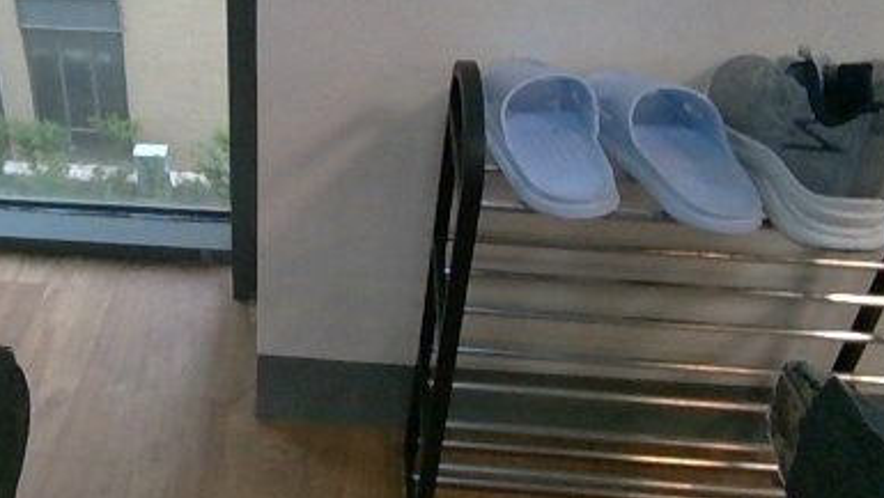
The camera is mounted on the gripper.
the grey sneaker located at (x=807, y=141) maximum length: 16.9 cm
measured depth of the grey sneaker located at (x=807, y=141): 73.2 cm
